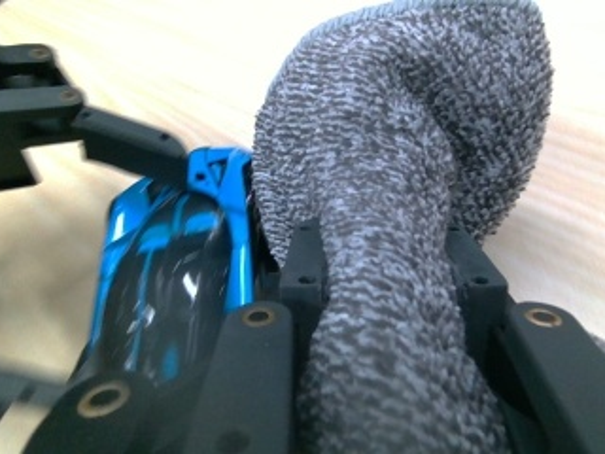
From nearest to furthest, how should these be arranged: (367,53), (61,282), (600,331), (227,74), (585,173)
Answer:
(367,53) < (600,331) < (585,173) < (61,282) < (227,74)

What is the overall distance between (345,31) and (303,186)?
0.035 m

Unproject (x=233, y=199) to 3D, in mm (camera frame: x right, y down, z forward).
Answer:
(-25, -10, 155)

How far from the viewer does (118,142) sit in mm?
150

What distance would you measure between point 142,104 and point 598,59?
0.239 metres

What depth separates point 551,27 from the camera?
18.2 cm

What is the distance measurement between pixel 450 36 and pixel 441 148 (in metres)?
0.022

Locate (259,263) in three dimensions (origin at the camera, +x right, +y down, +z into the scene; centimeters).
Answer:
(-1.4, 1.3, 14.2)

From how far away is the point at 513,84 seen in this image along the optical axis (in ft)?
0.274

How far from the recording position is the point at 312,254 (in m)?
0.077

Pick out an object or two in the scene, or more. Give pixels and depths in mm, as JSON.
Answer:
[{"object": "bunched grey cloth", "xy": [413, 142], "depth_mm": 80}]

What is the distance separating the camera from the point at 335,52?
0.285 ft

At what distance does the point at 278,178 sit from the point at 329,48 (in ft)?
0.107

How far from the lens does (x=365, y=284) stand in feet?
0.202

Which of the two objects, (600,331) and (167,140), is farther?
(167,140)

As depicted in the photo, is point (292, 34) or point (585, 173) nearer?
point (585, 173)

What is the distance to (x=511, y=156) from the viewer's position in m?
0.090

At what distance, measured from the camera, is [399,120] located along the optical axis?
81 mm
